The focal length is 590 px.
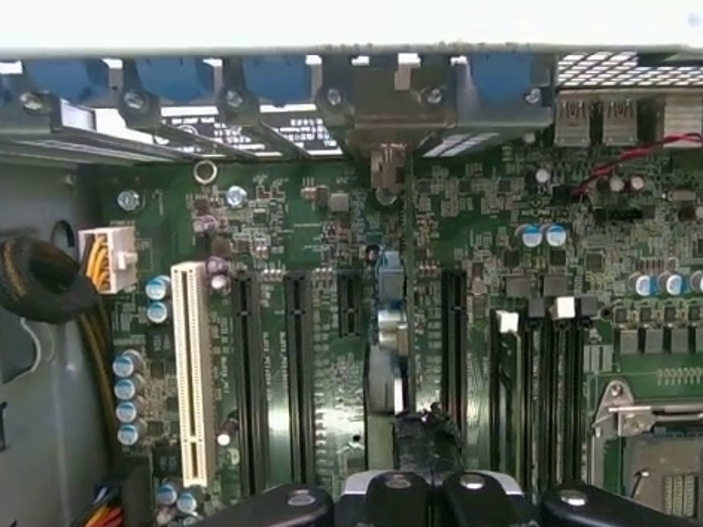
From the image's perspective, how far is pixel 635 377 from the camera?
234mm

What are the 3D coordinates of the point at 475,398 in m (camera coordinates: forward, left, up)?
(0.237, -0.051, -0.055)

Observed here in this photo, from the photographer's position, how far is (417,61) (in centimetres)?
11.8

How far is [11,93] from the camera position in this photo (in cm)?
12.1

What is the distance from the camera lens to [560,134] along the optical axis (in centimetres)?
21.0

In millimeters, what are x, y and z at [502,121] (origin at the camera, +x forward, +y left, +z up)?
(120, -32, 30)

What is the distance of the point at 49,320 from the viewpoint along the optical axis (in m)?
0.183

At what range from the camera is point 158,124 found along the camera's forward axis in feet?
0.409

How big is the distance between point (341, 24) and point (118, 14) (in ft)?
0.098

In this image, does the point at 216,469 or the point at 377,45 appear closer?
the point at 377,45

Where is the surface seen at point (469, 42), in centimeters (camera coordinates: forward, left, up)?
(7.9, -1.6, 3.1)

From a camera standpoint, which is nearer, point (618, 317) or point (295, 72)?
point (295, 72)

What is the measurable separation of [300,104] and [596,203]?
153mm

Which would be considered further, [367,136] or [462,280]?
[462,280]

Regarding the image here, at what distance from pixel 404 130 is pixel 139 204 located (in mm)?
141

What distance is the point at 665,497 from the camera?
0.238 metres

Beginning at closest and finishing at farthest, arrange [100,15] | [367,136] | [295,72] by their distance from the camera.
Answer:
[100,15] → [295,72] → [367,136]

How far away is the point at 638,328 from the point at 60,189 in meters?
0.228

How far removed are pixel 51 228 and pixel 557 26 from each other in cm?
19.0

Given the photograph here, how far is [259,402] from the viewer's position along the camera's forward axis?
24.0 cm

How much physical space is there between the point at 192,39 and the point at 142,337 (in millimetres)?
180

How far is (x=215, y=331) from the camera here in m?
0.237

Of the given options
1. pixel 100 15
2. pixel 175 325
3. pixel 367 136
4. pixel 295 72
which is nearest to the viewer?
pixel 100 15
